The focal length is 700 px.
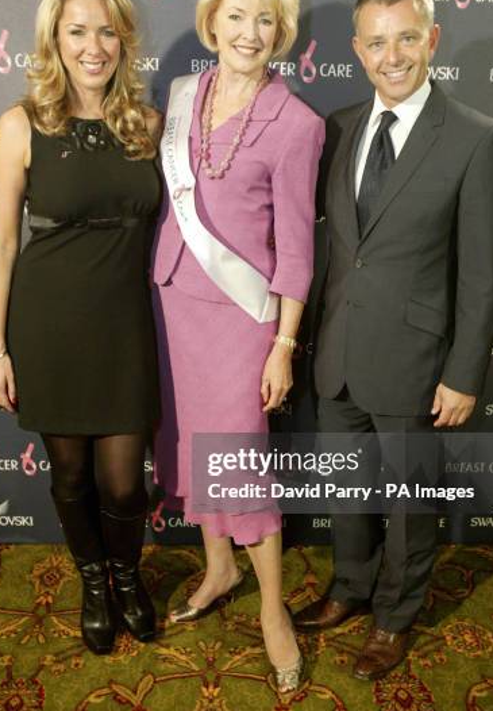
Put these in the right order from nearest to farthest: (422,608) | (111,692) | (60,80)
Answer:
1. (60,80)
2. (111,692)
3. (422,608)

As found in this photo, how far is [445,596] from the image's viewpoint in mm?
2453

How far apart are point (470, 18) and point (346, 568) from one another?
1.77 meters

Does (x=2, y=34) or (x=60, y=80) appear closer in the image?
(x=60, y=80)

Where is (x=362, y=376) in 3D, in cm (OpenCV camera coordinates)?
(32, 6, 190)

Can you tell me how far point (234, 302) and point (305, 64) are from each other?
87cm

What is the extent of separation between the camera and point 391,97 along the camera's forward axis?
1.73 metres

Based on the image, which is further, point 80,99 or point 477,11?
point 477,11

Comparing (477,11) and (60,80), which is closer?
(60,80)

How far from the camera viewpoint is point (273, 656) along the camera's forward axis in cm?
204

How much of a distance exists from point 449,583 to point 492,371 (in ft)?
2.56

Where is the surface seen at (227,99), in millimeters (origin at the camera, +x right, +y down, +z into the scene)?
(-49, -659, 1773)

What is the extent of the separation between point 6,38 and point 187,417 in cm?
130

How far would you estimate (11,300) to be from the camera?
1850 millimetres

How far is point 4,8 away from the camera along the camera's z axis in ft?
6.89

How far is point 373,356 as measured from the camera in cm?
187

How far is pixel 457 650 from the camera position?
220cm

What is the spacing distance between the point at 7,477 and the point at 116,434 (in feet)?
3.06

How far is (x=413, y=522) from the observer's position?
2.03 m

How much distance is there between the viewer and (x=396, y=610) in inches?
83.6

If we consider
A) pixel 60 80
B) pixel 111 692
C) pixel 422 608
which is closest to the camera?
pixel 60 80

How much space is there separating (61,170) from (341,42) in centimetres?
101

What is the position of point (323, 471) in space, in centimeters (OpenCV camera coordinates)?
(26, 39, 237)
